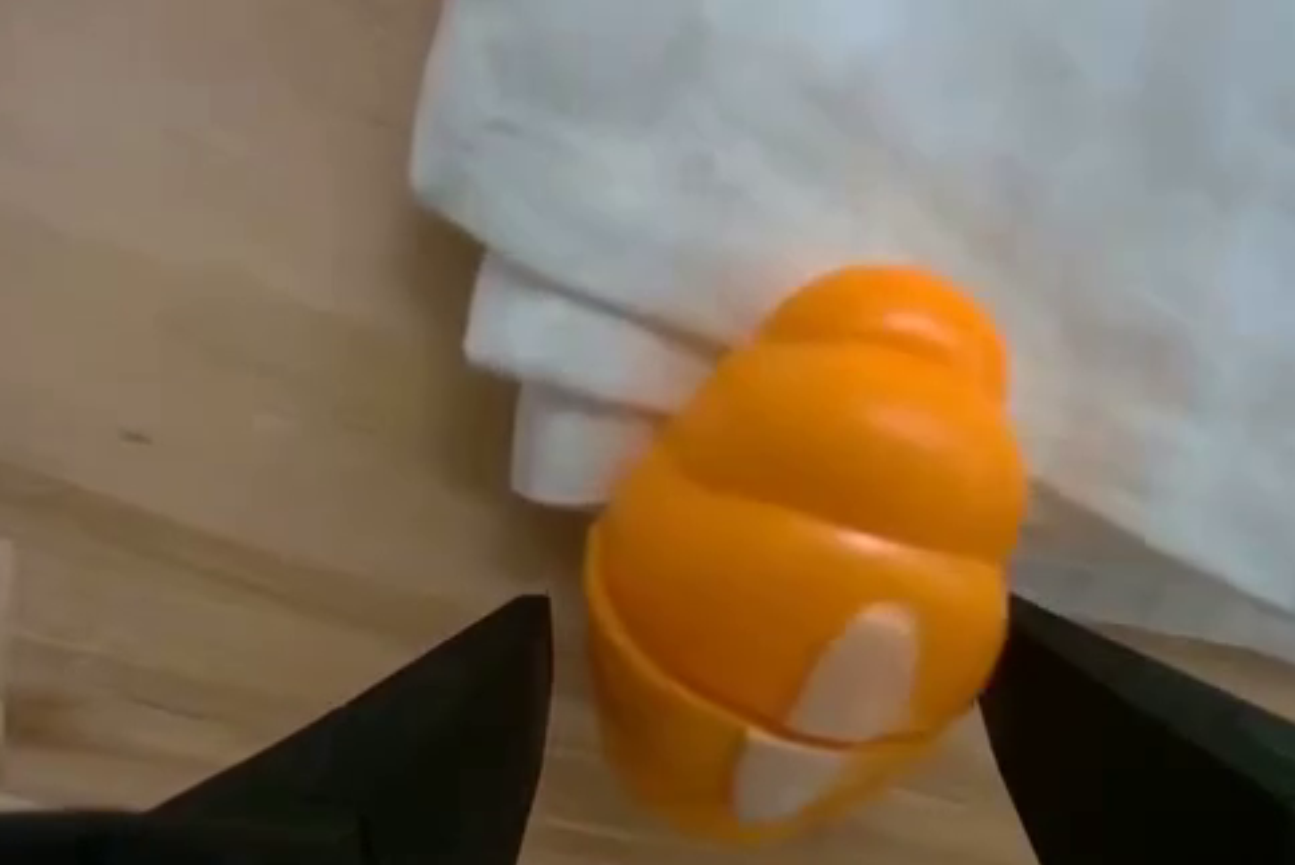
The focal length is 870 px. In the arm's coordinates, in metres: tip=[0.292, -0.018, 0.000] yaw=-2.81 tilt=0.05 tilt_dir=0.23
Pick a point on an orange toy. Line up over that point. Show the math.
Orange toy: at (806, 544)
Going straight down, the gripper lands at: (775, 627)
Error right in the image ≈ 0.001 m
Error up in the image ≈ 0.024 m
Image right, in the arm's axes = (cos(yaw), sin(yaw)) = (cos(-2.81), sin(-2.81)) = (-0.946, -0.326)
Image up, in the arm's axes = (-sin(yaw), cos(yaw)) = (0.326, -0.946)
Move = error right · image right + error up · image up = 0.001 · (-0.946, -0.326) + 0.024 · (0.326, -0.946) = (0.007, -0.023) m
New position = tip + move = (0.292, -0.018) + (0.007, -0.023) = (0.299, -0.041) m
Length of the move = √(0.007² + (-0.023)²) = 0.024 m
Lined up before moving (within 0.02 m)? 0.024 ≥ 0.02, so no
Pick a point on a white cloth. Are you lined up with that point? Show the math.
White cloth: at (1103, 242)
Going straight down, the gripper lands at: (775, 627)
Error right in the image ≈ 0.033 m
Error up in the image ≈ 0.048 m
Image right, in the arm's axes = (cos(yaw), sin(yaw)) = (cos(-2.81), sin(-2.81)) = (-0.946, -0.326)
Image up, in the arm's axes = (-sin(yaw), cos(yaw)) = (0.326, -0.946)
Move = error right · image right + error up · image up = 0.033 · (-0.946, -0.326) + 0.048 · (0.326, -0.946) = (-0.016, -0.056) m
New position = tip + move = (0.292, -0.018) + (-0.016, -0.056) = (0.276, -0.074) m
Length of the move = √((-0.016)² + (-0.056)²) = 0.058 m
Lined up (within 0.02 m)? 0.058 ≥ 0.02, so no
